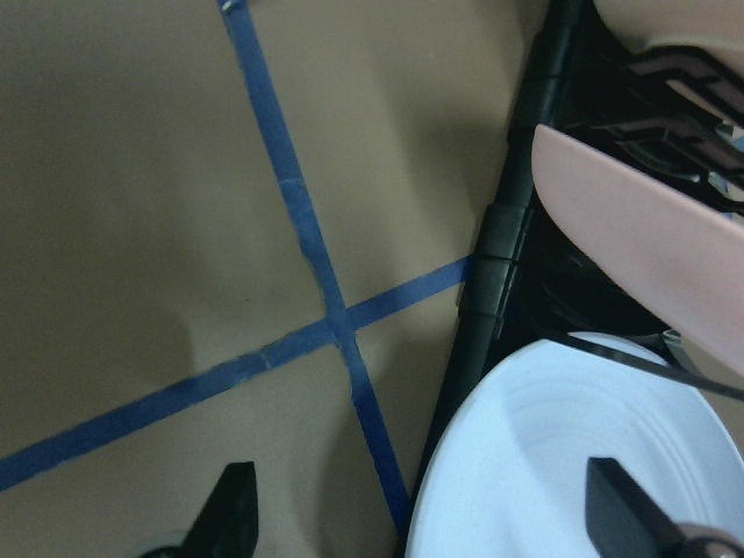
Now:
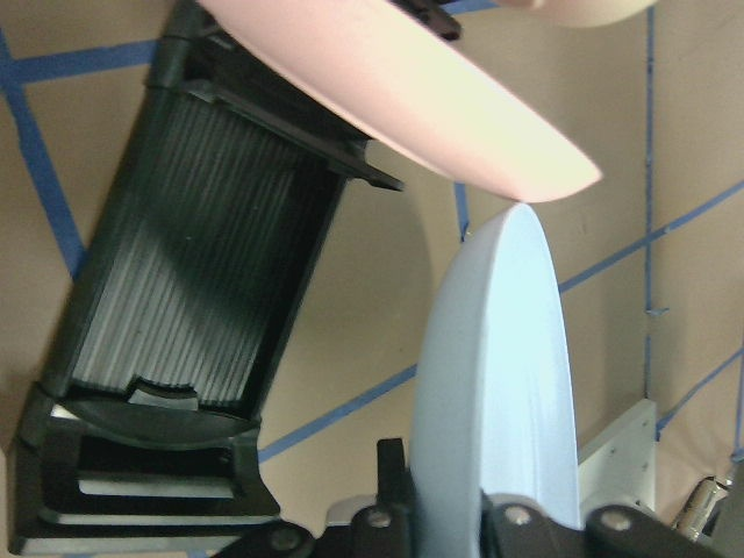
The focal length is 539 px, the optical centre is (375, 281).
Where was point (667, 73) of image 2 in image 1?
out of view
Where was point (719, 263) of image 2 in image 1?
out of view
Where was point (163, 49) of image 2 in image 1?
[482, 268]
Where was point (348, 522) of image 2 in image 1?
on the gripper
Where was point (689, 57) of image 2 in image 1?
out of view
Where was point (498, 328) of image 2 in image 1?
out of view
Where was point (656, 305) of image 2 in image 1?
out of view
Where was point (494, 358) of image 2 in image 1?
out of view
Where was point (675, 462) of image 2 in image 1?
out of view
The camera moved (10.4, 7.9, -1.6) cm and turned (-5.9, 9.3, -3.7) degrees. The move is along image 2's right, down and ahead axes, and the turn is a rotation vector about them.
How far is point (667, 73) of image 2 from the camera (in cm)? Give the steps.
Match in image 1: out of view, so can't triangulate
Depth: about 50.3 cm
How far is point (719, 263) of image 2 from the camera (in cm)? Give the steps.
Match in image 1: out of view, so can't triangulate
Depth: about 64.8 cm
